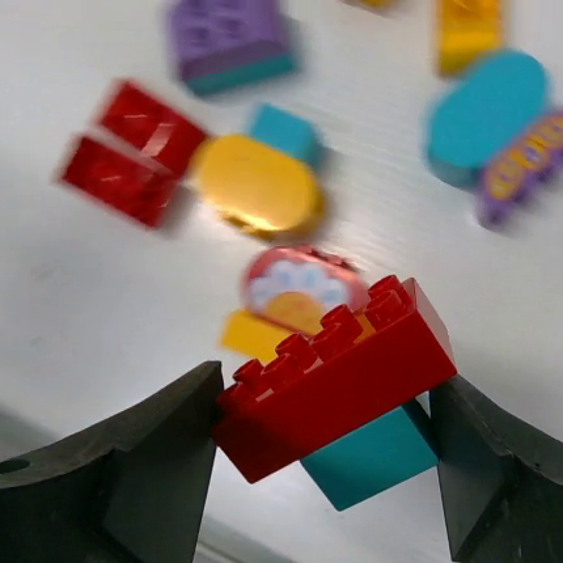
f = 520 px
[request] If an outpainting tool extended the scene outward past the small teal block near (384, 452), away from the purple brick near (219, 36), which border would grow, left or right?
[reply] right
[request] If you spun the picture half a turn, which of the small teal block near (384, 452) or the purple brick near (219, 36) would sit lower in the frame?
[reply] the purple brick
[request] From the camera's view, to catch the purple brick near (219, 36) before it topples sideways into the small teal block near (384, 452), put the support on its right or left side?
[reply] right
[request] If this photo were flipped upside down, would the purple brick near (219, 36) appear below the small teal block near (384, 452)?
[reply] yes
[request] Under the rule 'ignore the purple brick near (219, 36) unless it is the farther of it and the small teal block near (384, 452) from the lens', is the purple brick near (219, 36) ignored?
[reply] no
